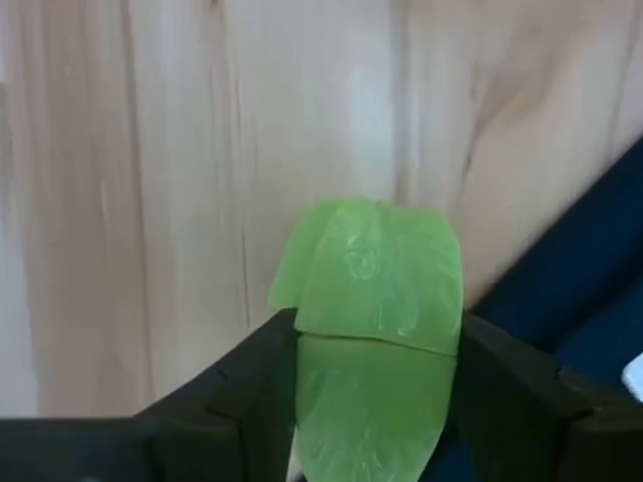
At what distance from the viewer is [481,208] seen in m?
0.149

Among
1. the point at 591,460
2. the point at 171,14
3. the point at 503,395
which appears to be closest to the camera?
the point at 591,460

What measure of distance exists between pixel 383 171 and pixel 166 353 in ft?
0.295

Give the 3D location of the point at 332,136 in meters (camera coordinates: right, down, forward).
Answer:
(0.004, -0.032, 0.142)

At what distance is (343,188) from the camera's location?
0.144 meters

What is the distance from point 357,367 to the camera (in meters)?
0.093

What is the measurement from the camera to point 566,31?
5.69 inches

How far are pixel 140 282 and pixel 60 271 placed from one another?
0.077 ft

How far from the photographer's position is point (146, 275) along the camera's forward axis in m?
0.141

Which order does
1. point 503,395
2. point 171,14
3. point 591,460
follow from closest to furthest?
1. point 591,460
2. point 503,395
3. point 171,14

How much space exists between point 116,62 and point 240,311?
3.25 inches

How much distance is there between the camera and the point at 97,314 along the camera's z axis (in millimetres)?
141

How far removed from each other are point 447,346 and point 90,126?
0.116 m

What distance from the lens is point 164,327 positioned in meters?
0.144

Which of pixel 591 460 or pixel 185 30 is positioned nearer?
pixel 591 460

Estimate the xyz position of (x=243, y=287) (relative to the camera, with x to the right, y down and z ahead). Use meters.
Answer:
(-0.025, 0.015, 0.145)

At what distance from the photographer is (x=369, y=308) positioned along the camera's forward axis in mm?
94

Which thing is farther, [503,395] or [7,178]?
[7,178]

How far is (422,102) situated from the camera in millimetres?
143

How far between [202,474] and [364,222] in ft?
0.208

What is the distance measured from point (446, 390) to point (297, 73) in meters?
0.099

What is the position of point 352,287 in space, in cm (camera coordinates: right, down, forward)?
(0.6, 1.0, 9.5)

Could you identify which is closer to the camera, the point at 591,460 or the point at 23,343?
the point at 591,460
